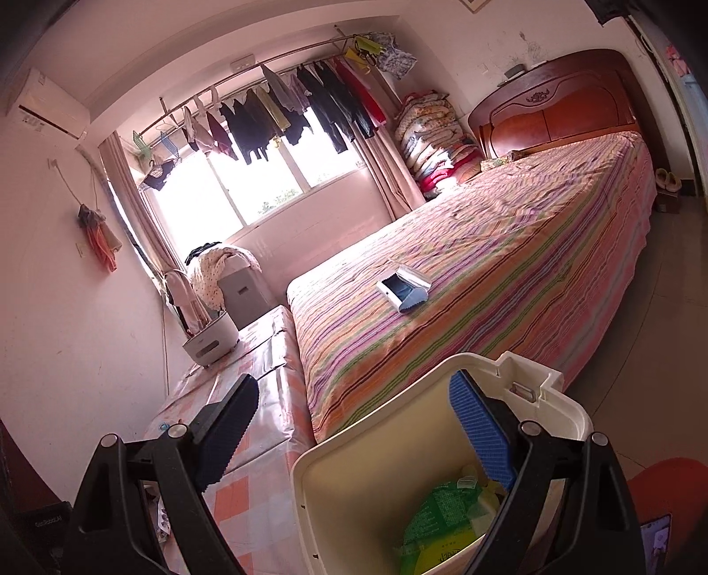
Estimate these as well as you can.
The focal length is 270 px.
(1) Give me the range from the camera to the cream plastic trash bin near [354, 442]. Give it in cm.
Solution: approximately 23.9 centimetres
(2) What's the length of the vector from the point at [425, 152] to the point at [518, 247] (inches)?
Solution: approximately 91.9 inches
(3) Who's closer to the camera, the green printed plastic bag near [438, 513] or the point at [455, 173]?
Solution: the green printed plastic bag near [438, 513]
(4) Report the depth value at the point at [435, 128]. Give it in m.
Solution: approximately 2.145 metres
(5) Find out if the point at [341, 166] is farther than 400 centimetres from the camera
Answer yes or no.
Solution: no
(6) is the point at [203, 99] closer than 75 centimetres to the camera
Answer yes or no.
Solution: no
